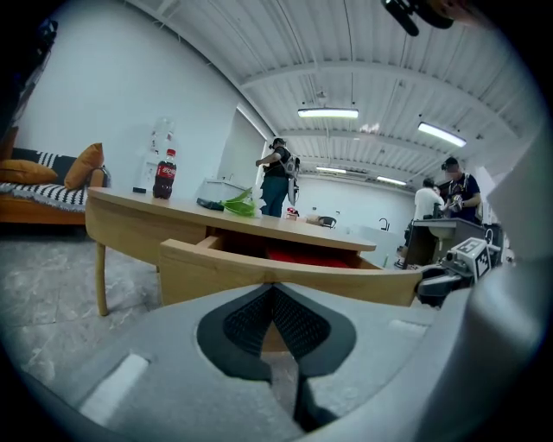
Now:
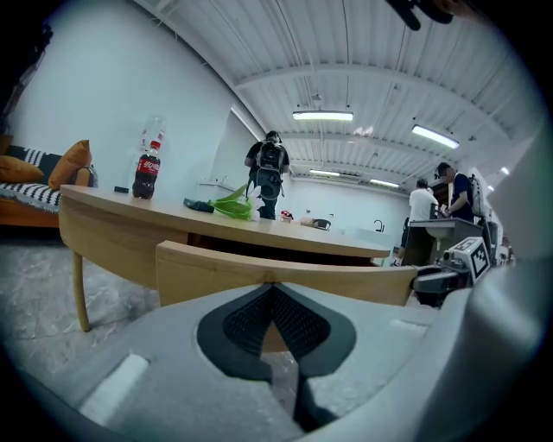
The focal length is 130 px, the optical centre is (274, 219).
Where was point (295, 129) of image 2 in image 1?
[301, 127]
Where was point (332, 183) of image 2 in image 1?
[339, 180]
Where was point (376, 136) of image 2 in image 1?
[382, 133]
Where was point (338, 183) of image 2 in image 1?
[345, 180]
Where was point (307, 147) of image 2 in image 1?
[313, 144]
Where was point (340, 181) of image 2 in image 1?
[346, 178]
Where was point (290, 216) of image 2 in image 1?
[296, 213]
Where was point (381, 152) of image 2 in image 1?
[388, 149]
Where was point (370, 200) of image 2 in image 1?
[376, 198]
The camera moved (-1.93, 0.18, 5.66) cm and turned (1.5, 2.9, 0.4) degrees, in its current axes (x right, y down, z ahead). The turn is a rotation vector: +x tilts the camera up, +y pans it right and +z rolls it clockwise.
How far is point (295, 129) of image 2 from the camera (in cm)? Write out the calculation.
In image 1: (301, 127)
Lens distortion: too large to triangulate
Estimated depth ≈ 317.3 cm
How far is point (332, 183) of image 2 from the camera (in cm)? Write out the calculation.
In image 1: (339, 180)
Lens distortion: small
Corrected for the turn = (339, 180) rotated by (-1.5, -2.9, -0.4) degrees = (330, 184)
Disparity in x = 330 - 332 = -2 px, too small to triangulate
Estimated depth ≈ 481.5 cm
